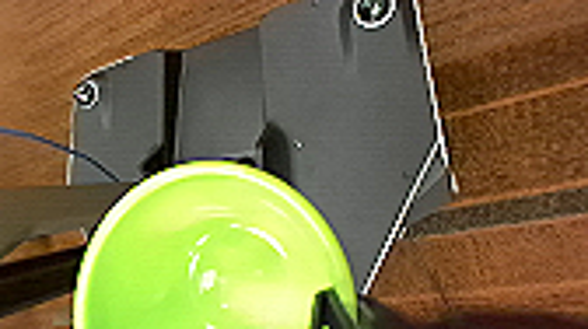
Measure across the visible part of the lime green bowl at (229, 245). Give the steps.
True size ≈ 10.4 cm
Edge pixels: (89, 245), (337, 245)
Size in the image = 337 − 89 = 248 px
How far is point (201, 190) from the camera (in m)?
0.139
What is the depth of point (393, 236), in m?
0.380
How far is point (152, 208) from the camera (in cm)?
13.9
